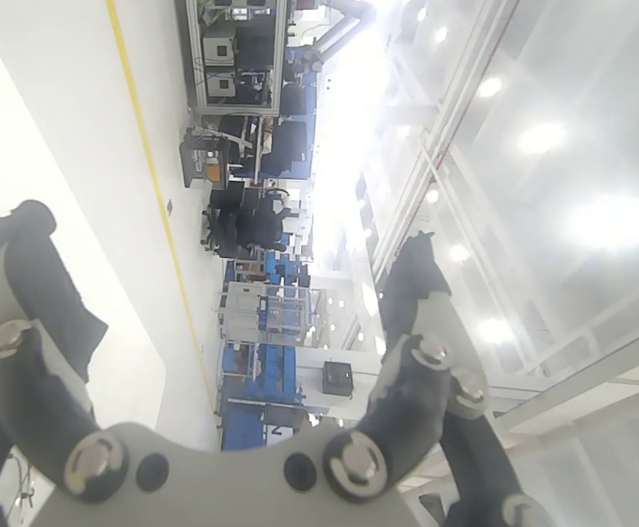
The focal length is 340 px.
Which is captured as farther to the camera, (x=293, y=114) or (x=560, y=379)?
(x=560, y=379)

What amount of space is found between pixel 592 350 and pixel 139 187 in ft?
16.727

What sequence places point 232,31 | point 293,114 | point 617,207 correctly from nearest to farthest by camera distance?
point 232,31 < point 293,114 < point 617,207

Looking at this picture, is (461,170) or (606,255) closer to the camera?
(606,255)

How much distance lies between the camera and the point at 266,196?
4.744 metres

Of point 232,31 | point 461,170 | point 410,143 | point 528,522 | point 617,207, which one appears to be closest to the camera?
point 528,522

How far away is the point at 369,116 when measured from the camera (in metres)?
6.159

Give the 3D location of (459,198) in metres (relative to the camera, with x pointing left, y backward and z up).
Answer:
(-2.038, -6.003, 1.074)

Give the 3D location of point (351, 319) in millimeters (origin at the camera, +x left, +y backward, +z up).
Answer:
(-471, -7202, -1045)

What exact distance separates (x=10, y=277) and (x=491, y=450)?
0.392ft

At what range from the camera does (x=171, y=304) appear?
308.9cm

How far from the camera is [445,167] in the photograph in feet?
20.391

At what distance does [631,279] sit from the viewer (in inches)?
165.35

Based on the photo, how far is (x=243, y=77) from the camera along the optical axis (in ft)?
10.109

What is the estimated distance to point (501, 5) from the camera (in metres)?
4.689

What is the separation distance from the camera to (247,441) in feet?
20.370

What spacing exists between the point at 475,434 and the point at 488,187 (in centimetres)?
600.3

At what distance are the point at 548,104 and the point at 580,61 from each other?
0.487 meters

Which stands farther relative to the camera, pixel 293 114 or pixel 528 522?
pixel 293 114

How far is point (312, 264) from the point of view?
23.373 ft

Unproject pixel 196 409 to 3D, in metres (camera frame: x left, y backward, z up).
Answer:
(1.724, -4.591, -1.953)

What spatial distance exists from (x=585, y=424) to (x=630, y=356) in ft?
3.591

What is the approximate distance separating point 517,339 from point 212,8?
5.437 m
